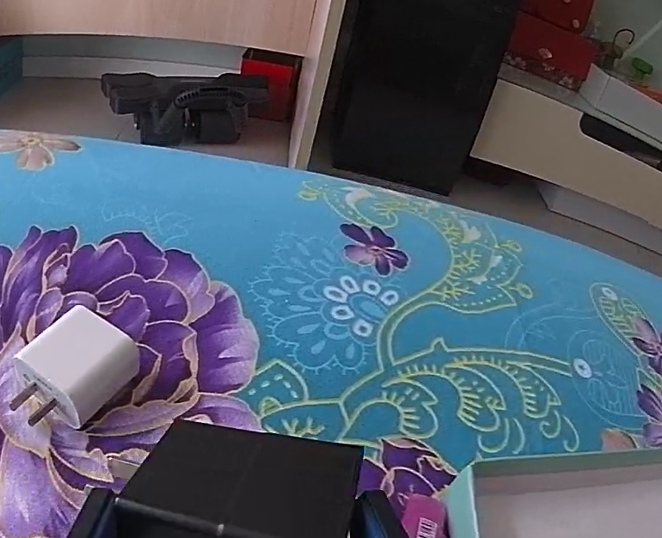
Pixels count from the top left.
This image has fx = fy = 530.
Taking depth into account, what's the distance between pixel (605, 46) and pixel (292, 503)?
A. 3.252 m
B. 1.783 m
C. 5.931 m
B.
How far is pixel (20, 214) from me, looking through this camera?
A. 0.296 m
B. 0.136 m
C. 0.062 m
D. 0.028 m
A.
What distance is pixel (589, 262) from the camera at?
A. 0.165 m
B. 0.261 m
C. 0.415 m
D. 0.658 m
C.
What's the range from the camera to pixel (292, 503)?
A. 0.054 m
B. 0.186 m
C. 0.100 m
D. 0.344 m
C.
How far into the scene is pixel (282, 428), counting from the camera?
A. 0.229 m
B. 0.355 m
A.
